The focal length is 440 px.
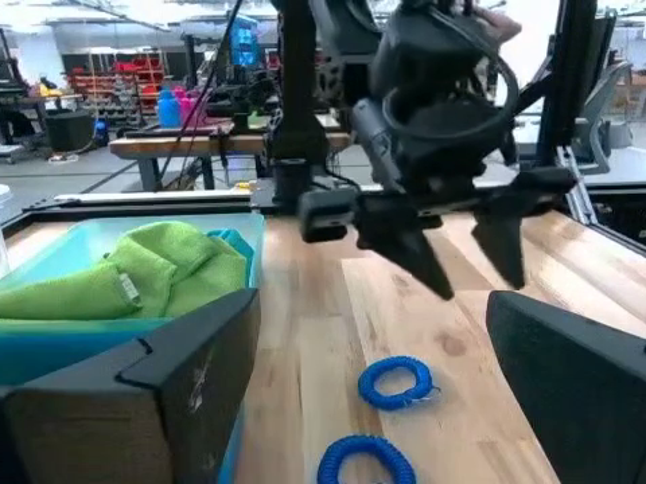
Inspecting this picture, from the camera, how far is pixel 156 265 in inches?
13.75

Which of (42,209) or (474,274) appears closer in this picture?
(474,274)

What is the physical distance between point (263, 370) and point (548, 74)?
0.598 metres

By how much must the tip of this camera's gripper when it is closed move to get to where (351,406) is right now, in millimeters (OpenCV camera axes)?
(8, 91, 183)

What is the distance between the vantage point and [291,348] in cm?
35.2

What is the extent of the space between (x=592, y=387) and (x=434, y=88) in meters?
0.258

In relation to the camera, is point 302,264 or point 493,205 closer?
point 493,205

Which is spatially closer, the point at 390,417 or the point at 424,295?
the point at 390,417

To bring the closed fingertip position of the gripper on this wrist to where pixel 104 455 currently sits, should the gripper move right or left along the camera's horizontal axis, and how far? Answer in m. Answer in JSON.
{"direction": "left", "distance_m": 0.038}

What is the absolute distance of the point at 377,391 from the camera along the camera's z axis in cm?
29.6

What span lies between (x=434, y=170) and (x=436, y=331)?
0.491 feet

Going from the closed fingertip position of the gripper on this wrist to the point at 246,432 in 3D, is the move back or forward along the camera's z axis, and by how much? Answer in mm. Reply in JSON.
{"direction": "forward", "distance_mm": 165}

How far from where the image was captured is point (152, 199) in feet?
2.458

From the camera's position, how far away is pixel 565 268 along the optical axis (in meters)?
0.484

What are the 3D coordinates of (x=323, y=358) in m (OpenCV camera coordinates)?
(0.001, 0.091, 0.341)

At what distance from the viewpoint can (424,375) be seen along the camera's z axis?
1.013 ft

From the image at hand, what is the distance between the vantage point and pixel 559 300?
1.366 ft

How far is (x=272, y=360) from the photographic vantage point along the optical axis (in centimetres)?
33.7

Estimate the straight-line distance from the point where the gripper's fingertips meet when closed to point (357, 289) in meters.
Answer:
0.340

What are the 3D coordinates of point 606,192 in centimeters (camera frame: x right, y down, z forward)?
(51.9, -9.0, 78.5)

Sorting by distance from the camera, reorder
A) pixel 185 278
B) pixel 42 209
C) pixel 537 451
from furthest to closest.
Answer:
pixel 42 209, pixel 185 278, pixel 537 451

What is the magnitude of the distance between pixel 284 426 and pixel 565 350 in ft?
0.768

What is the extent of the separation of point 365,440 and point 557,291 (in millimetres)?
288

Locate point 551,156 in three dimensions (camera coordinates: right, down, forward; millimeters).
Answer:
(360, -135, 680)

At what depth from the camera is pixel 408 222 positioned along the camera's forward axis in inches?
11.83

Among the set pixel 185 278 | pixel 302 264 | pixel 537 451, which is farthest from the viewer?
pixel 302 264

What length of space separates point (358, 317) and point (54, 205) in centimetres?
59.8
